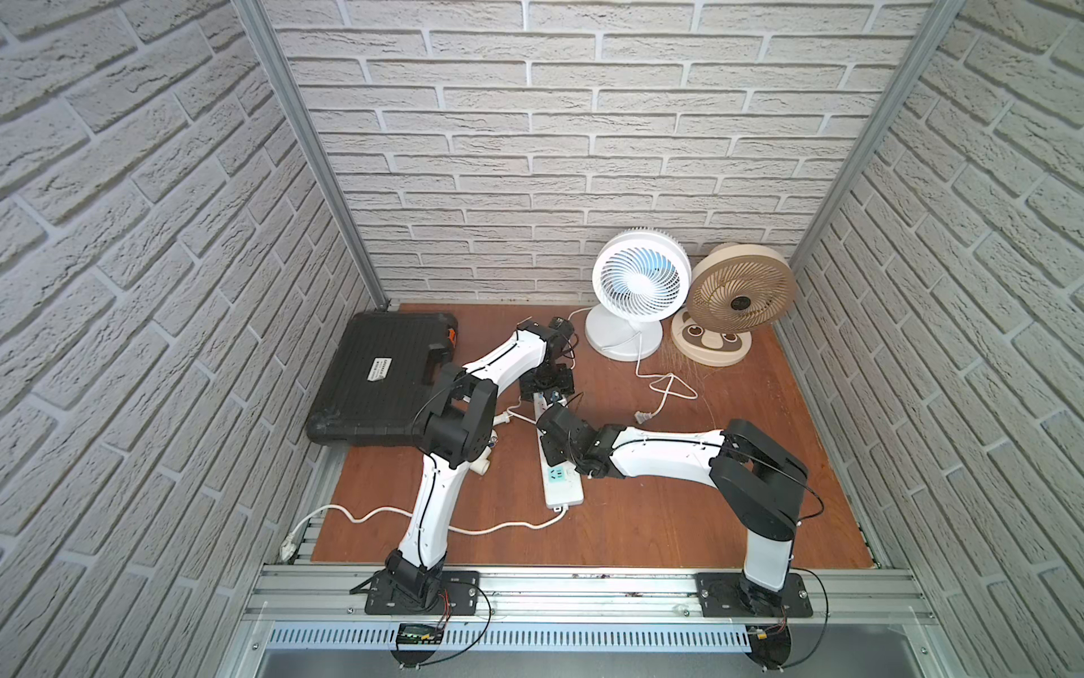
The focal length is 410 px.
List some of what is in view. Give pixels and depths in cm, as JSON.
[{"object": "white fan cable with plug", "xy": [667, 385], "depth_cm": 92.8}, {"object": "white desk fan", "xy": [640, 277], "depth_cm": 90.5}, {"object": "black plastic tool case", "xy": [385, 370], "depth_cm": 98.1}, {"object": "beige bear desk fan", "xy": [735, 290], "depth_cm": 91.9}]
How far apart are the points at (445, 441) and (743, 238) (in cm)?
92.9
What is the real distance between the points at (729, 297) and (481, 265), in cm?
66.3
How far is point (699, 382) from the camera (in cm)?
106.2
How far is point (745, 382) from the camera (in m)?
1.06
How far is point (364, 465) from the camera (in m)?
0.92
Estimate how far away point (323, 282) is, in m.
0.98
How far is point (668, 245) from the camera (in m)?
0.87
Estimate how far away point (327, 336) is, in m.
0.99
